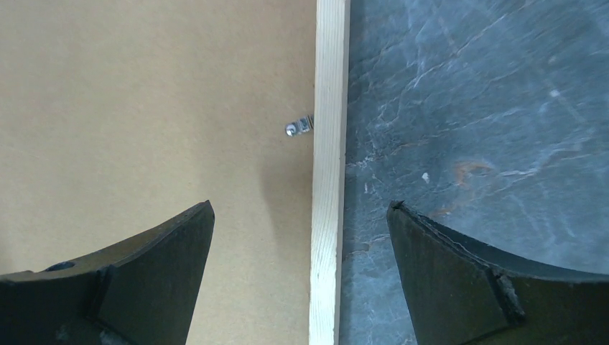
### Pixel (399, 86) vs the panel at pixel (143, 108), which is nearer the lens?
pixel (399, 86)

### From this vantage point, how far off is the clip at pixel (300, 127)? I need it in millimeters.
186

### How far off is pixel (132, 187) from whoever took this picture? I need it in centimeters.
22.2

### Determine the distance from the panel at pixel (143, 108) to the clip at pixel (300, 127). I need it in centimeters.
11.3

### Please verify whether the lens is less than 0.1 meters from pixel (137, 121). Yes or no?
No.

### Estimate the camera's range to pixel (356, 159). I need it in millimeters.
179

